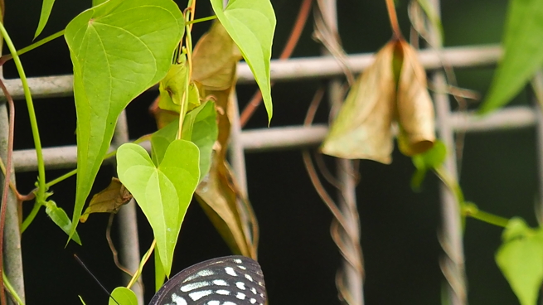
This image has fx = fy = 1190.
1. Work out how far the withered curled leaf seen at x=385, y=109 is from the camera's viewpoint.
It's about 43.0 centimetres away.
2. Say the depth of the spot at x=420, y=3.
That's 44.9 centimetres.
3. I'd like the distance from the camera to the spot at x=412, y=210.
It's roughly 54.5 centimetres from the lens.
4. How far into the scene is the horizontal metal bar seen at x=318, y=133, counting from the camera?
43.8 centimetres.
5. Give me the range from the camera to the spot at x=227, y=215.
The camera is 41.1 centimetres from the spot at x=227, y=215.
